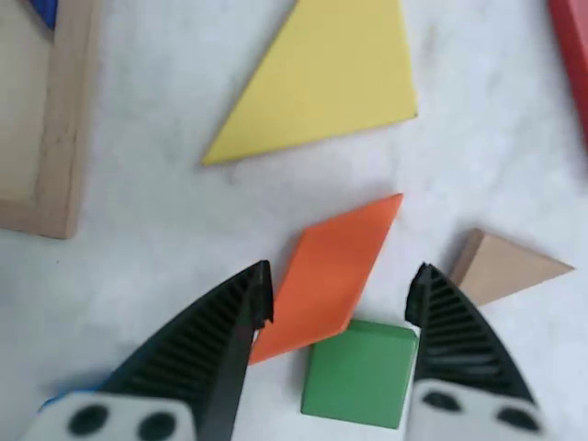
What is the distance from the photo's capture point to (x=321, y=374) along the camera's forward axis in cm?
14.4

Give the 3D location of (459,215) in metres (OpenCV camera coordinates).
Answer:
(0.053, -0.002, 0.142)

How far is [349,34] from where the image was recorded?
0.412 feet

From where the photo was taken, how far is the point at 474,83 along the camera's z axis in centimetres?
13.3

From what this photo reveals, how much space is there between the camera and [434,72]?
0.436 ft

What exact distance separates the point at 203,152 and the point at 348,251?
5.9cm

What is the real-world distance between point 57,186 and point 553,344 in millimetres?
179

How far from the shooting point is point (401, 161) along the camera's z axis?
138mm

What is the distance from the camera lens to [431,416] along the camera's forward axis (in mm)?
71

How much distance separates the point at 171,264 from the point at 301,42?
86 millimetres

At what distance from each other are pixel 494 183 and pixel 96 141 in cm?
13.4

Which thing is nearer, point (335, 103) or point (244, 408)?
point (335, 103)

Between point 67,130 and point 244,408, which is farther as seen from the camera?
point 244,408

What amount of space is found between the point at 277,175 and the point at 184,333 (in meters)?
0.064

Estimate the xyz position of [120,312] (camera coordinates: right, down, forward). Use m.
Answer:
(-0.066, 0.033, 0.150)

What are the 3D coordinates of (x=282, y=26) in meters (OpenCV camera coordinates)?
(-0.007, -0.061, 0.130)

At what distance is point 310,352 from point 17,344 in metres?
0.108

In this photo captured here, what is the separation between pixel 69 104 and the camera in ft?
0.434

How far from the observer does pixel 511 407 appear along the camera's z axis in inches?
2.93

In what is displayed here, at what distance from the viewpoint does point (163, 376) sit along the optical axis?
84mm
